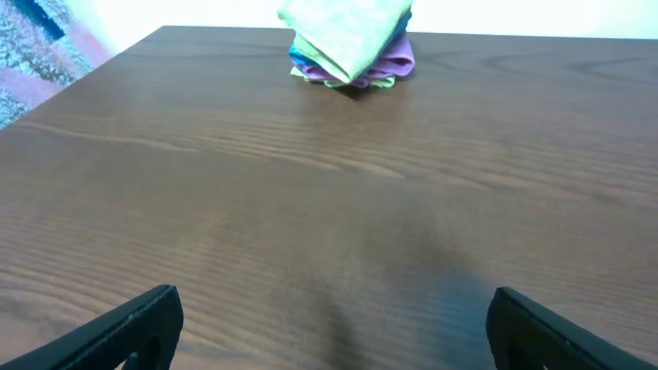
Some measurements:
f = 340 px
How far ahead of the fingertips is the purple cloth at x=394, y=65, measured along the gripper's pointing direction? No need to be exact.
0.37 m
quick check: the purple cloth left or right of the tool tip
right
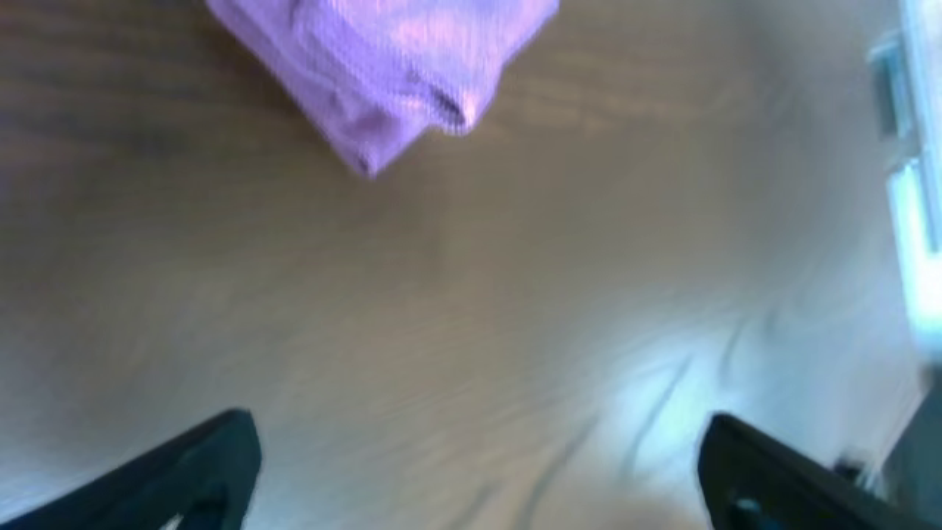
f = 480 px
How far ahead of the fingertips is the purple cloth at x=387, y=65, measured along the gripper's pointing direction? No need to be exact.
0.13 m
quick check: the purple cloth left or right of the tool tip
left
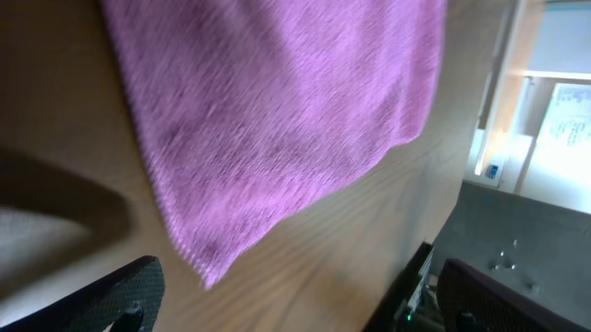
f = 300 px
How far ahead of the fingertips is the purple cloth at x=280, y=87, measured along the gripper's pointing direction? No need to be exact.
0.08 m
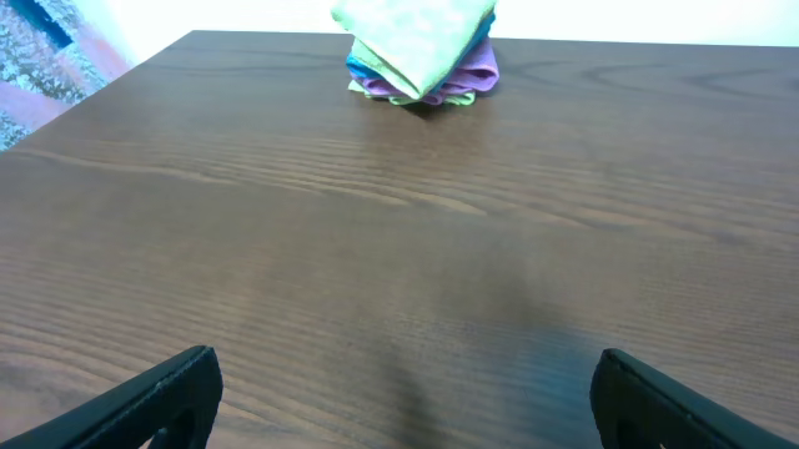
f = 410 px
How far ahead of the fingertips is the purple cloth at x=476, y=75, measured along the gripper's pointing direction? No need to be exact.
0.38 m
